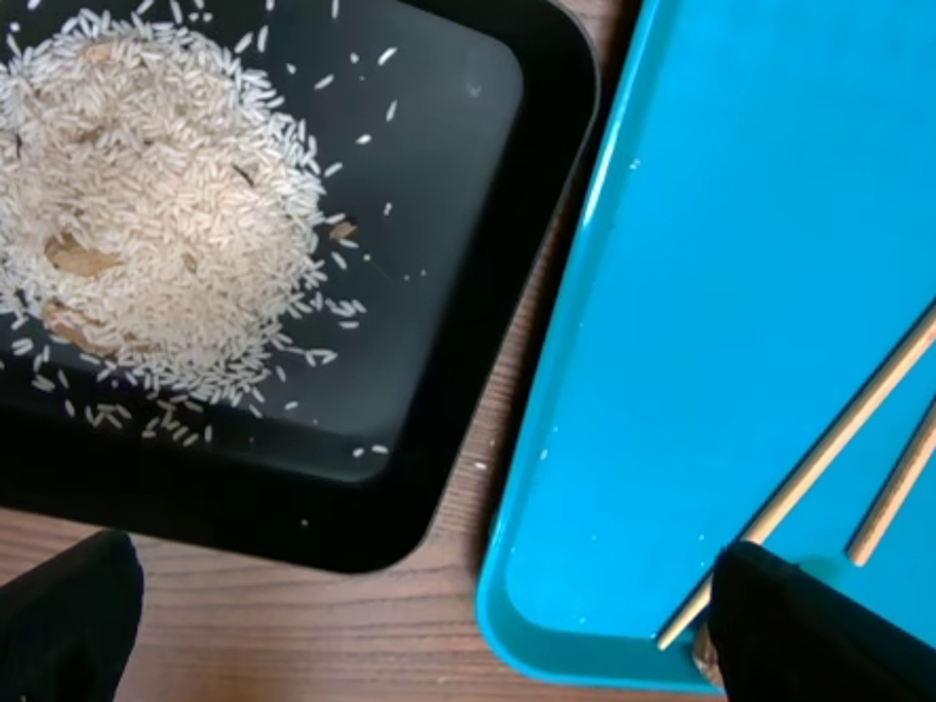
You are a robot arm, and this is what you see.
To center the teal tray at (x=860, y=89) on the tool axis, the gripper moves 14.6 cm right and 4.2 cm up.
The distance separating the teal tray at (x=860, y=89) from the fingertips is 22.9 cm.
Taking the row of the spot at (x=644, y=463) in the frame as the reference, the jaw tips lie below it.
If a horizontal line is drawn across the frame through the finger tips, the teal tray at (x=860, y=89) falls above it.
